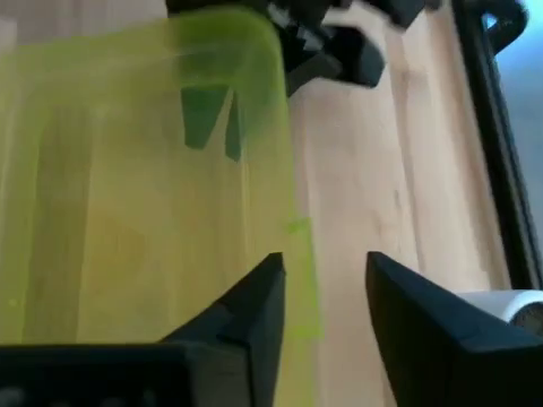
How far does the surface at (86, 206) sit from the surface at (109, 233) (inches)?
Around 0.7 in, point to point.

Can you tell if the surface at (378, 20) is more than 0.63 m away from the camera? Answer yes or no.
no

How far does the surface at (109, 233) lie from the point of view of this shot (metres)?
It's about 0.209 m away.

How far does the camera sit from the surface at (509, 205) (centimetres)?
I'd estimate 32.5 cm.

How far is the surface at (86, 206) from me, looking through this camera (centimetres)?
Around 20.7 cm.

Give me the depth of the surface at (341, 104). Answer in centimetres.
29.7 cm or so.

